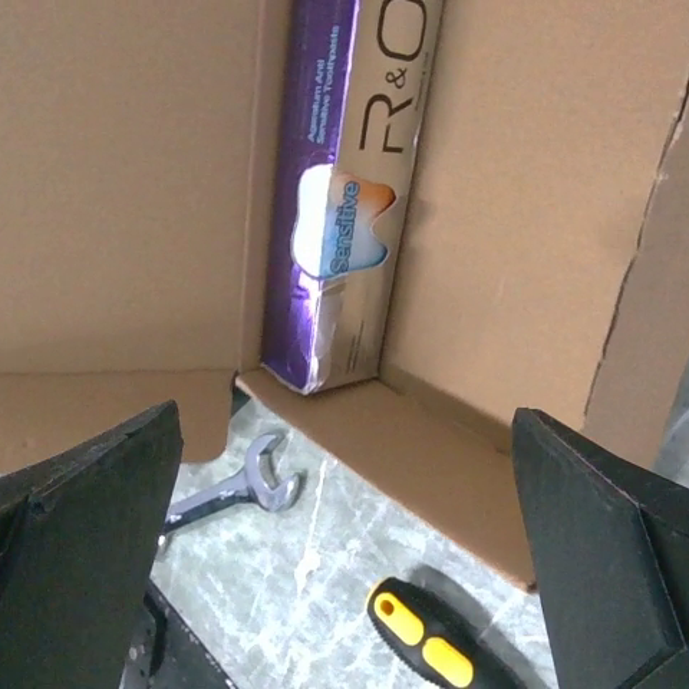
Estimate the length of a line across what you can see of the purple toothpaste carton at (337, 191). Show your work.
True size ≈ 5.8 cm
Opposite edges: (276, 181), (406, 202)
Size in the image = √((406 − 276)² + (202 − 181)²) = 132 px
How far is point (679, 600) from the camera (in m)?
0.068
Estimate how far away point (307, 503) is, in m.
0.368
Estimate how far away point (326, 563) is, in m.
0.357
